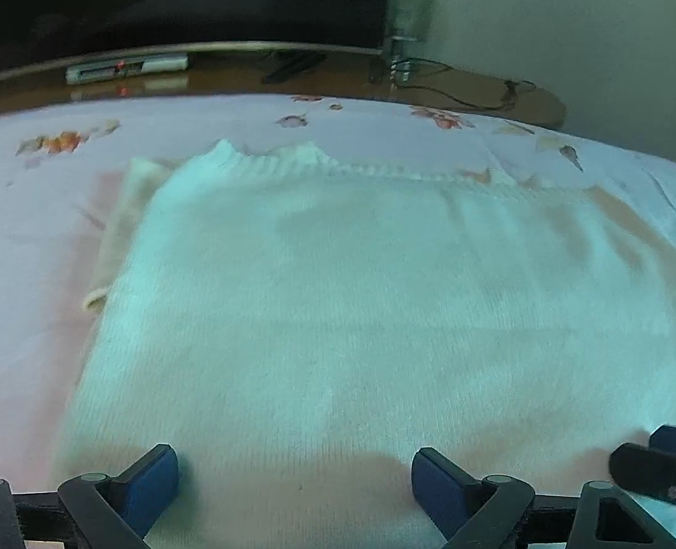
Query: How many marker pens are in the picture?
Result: There is one marker pen.
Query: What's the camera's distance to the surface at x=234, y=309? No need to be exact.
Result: About 21 centimeters.
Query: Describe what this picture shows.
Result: A pale knitted garment lies folded on a white floral tablecloth in front of the robot gripper, with a marker pen and a dark screen behind it.
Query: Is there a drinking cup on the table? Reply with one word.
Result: No
